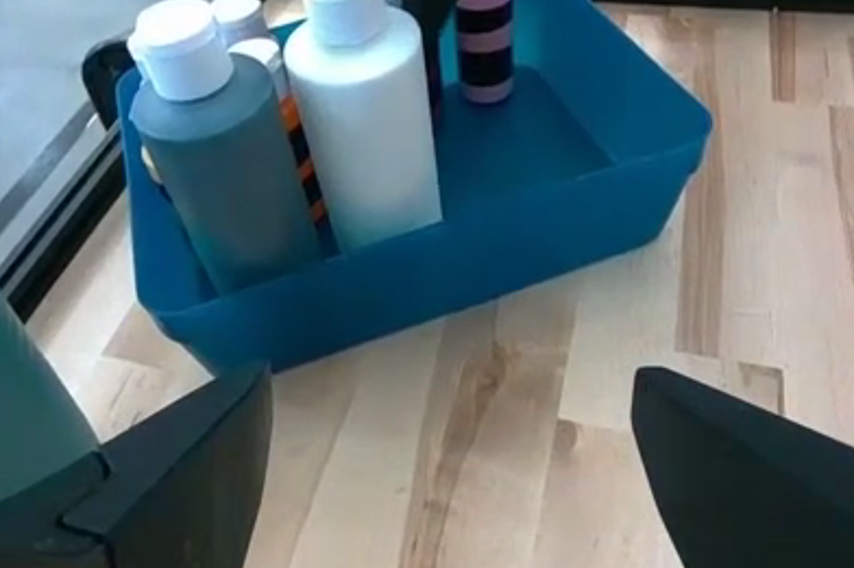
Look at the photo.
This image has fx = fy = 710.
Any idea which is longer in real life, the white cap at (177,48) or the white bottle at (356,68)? white bottle
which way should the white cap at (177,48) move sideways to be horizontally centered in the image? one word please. right
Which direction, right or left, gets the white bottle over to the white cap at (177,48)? left
